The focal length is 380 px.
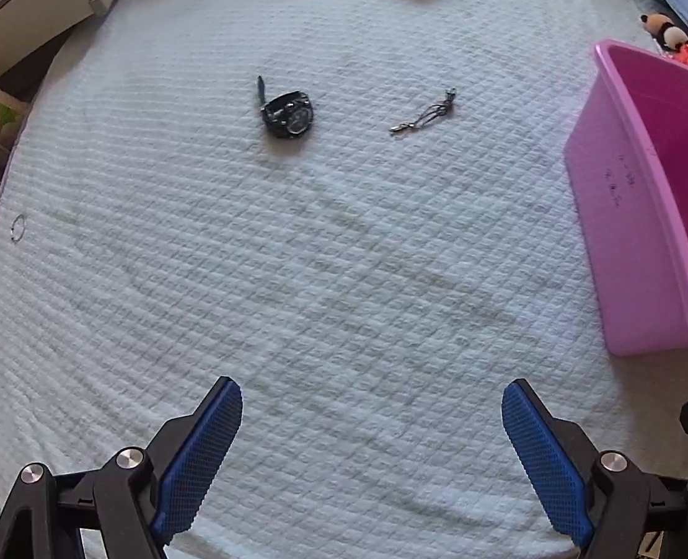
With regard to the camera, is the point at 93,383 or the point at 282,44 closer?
the point at 93,383

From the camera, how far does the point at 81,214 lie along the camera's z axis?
0.487 m

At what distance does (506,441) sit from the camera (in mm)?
355

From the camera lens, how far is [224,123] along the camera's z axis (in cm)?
50.7

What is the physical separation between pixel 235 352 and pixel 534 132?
19.35 inches

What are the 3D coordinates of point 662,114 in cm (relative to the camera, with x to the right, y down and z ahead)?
(44.2, -23.7, 35.6)

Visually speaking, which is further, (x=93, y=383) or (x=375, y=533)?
(x=93, y=383)

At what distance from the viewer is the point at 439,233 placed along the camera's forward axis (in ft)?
1.410

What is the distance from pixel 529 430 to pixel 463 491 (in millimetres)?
317

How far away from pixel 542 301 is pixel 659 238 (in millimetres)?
170

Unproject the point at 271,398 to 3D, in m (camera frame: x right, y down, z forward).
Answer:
(-0.080, 0.127, 0.391)

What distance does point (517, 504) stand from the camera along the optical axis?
329 mm

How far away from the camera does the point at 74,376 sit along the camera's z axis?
1.361 feet

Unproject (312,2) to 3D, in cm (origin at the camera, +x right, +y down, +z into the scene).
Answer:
(-7.1, -52.7, 58.5)

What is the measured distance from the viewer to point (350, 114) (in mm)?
494

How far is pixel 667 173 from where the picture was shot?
1.383 ft

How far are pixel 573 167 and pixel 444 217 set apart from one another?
0.199 metres

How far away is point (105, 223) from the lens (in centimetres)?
47.8

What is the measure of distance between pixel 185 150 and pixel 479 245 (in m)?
0.426

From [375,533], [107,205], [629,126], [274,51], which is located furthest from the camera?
[274,51]

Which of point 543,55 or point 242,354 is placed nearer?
point 242,354

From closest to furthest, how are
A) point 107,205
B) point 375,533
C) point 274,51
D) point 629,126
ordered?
point 629,126 → point 375,533 → point 107,205 → point 274,51

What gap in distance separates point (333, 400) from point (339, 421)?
0.074ft
